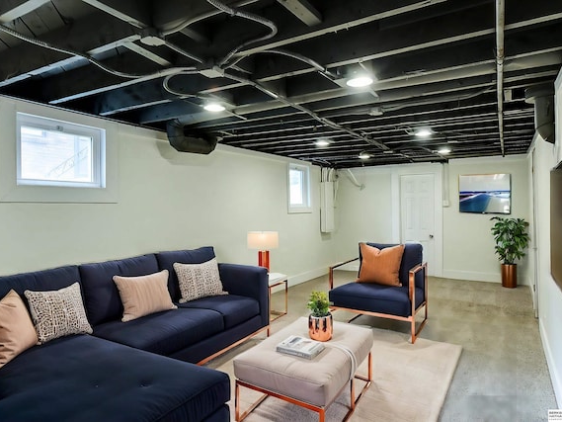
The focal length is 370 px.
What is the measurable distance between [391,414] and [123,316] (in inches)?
83.6

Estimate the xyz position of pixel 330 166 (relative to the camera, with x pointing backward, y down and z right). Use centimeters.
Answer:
(-745, -89, 99)

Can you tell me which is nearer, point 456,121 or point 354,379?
point 354,379

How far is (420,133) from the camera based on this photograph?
4241mm

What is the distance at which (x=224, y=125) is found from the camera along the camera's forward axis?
3839mm

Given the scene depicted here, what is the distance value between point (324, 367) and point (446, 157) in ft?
17.5

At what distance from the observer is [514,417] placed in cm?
237

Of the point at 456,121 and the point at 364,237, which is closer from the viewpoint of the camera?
the point at 456,121

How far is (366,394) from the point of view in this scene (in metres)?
2.68

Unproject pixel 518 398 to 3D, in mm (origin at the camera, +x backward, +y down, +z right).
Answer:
(-2599, 1309, 1654)

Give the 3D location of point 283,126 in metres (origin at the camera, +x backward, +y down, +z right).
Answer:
(-3.93, -0.90, 0.03)

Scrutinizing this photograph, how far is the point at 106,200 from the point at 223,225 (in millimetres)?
1687

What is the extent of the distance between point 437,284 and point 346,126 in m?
3.72

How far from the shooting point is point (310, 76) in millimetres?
2825

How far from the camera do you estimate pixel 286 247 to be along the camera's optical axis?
619cm

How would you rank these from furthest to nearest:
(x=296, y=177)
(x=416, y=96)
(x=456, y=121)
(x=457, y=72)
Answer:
(x=296, y=177) → (x=456, y=121) → (x=416, y=96) → (x=457, y=72)

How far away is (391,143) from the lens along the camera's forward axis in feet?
16.7

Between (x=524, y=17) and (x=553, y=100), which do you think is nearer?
(x=524, y=17)

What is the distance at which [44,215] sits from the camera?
3008mm

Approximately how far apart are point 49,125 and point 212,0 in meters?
2.38

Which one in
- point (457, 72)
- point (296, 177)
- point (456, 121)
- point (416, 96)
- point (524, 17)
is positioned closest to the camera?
point (524, 17)

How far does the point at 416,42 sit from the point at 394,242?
576 centimetres

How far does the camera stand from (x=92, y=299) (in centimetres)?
293
